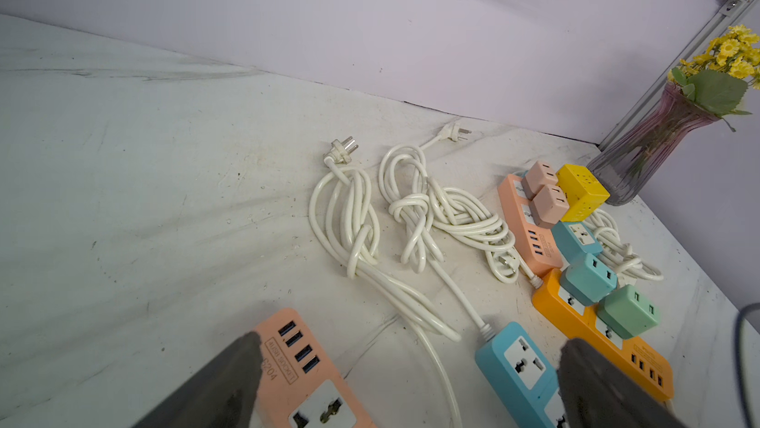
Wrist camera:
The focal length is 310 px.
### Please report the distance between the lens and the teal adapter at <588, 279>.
Maybe 35.7 cm.

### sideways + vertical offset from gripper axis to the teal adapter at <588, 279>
You'd move 20.1 cm right and 16.9 cm down.

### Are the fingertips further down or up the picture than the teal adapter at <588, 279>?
In the picture, the fingertips appear further down.

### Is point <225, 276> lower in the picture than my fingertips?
No.

